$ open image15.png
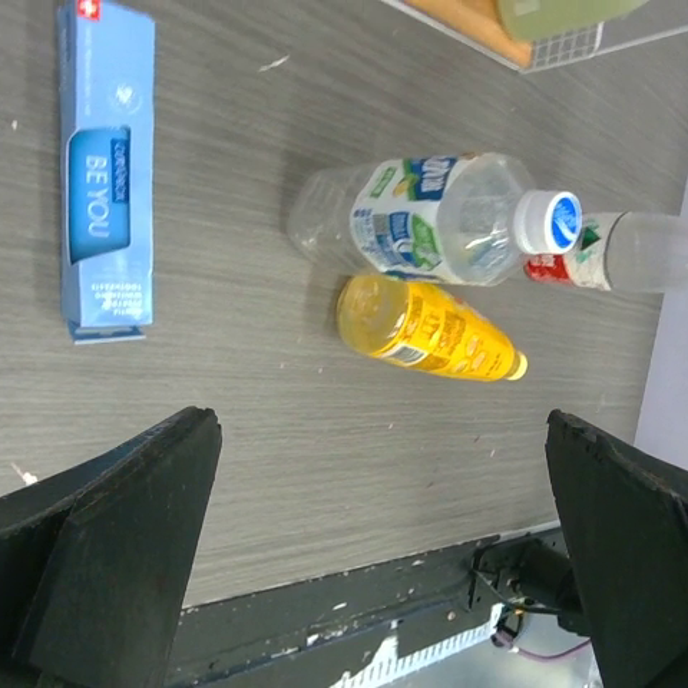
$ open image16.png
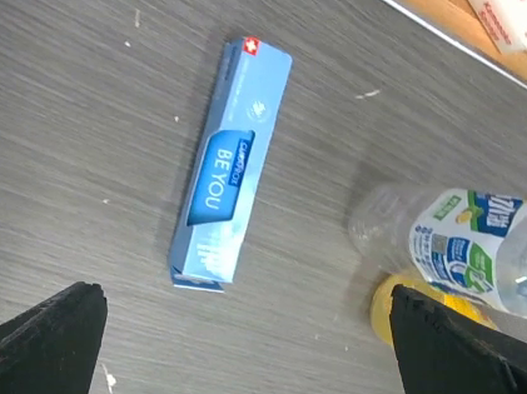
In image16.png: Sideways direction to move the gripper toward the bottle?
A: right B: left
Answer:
A
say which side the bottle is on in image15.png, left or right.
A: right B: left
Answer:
A
